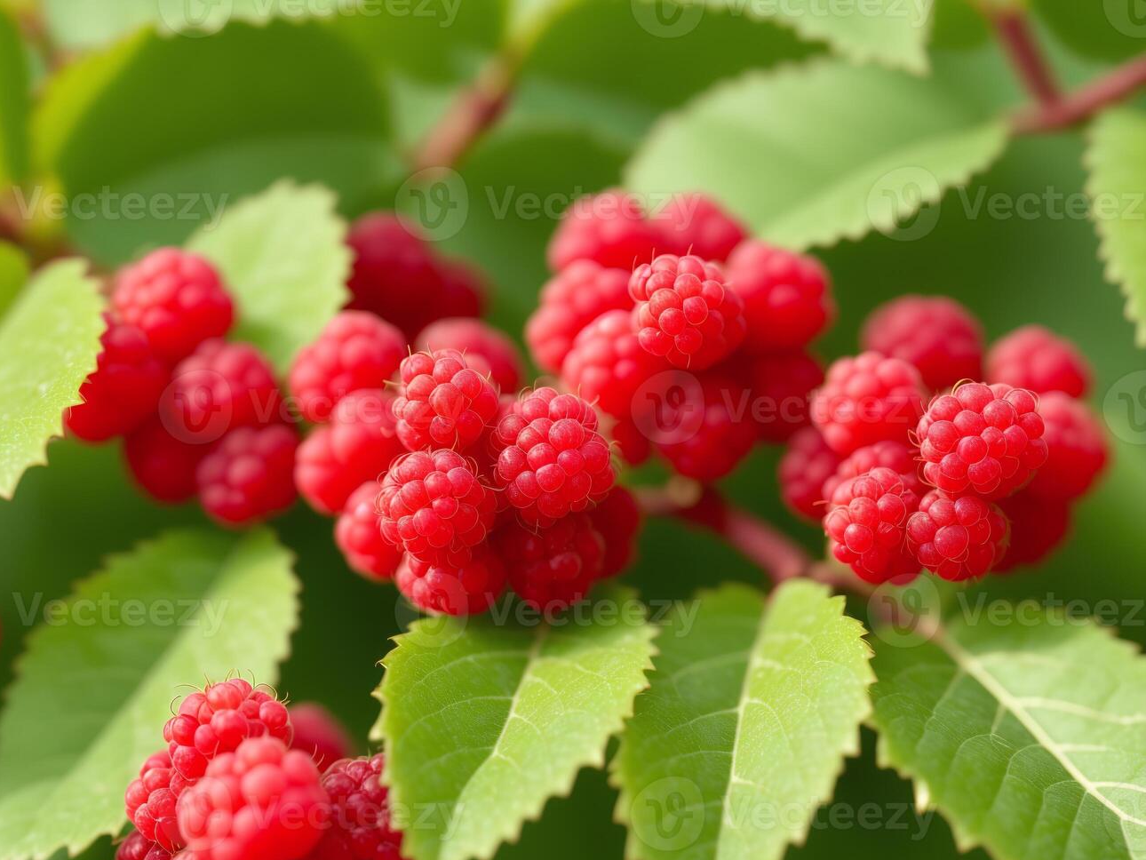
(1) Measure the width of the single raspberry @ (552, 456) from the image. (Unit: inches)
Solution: ~0.7 inches.
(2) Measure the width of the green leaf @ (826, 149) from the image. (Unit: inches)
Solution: ~1.2 inches.
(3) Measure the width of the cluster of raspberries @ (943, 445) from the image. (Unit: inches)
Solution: ~1.7 inches.
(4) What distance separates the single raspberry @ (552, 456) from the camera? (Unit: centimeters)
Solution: ~23.7 centimeters.
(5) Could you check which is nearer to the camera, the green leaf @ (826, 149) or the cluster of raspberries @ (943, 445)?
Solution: The cluster of raspberries.
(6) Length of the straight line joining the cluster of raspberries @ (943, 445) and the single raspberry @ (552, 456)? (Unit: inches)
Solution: ~2.0 inches.
